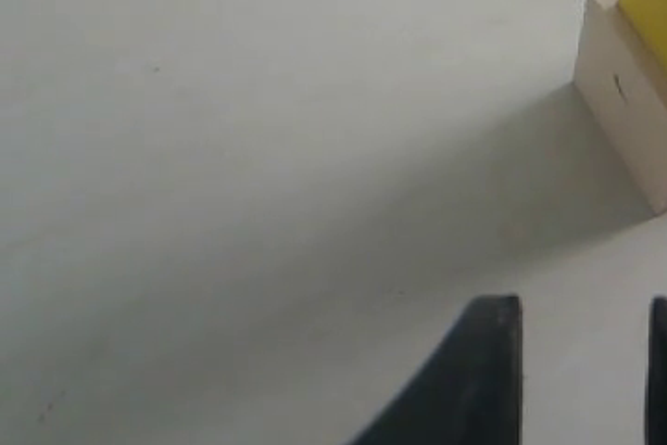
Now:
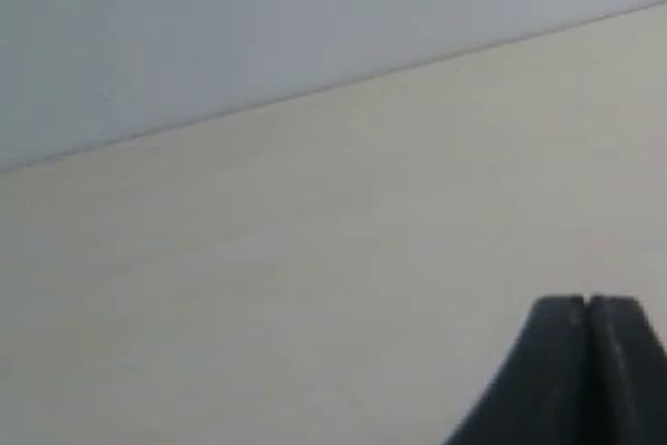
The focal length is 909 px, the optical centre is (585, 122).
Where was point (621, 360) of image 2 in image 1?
on the gripper
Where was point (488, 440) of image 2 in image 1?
on the gripper
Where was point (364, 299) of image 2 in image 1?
out of view
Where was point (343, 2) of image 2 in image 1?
out of view
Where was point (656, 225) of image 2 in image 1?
out of view
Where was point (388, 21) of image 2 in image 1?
out of view
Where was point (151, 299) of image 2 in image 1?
out of view
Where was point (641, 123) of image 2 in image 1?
out of view
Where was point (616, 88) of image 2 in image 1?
out of view
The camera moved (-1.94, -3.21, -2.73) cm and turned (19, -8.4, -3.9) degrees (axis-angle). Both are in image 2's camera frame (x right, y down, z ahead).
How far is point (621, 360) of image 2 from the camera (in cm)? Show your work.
Match in image 1: it moves with the camera, so can't triangulate
Estimated depth ≈ 9.7 cm
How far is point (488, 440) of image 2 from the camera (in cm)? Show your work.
Match in image 1: it moves with the camera, so can't triangulate
Estimated depth ≈ 8.1 cm
